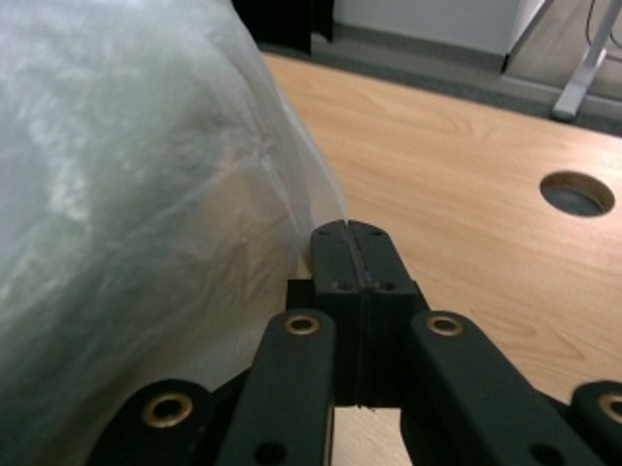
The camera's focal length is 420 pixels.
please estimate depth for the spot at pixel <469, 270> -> 26.9 cm
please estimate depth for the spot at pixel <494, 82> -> 155.8 cm
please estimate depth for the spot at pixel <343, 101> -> 41.1 cm
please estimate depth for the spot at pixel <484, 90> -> 153.2 cm
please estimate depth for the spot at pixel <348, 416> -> 21.3 cm
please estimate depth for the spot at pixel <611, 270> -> 26.1 cm
